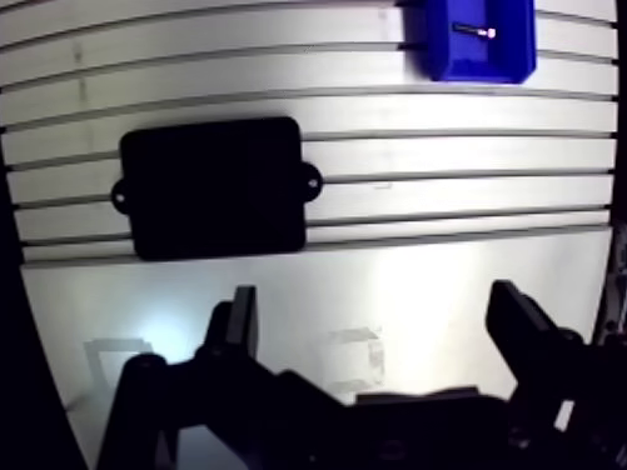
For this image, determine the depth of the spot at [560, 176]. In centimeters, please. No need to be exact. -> 56
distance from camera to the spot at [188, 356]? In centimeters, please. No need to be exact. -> 59
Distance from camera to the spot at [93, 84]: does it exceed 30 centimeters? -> yes
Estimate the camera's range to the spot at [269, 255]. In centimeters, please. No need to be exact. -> 56
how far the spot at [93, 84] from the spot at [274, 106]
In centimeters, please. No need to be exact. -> 21
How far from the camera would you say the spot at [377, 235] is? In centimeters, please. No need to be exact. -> 57
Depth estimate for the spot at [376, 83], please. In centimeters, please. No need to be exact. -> 51
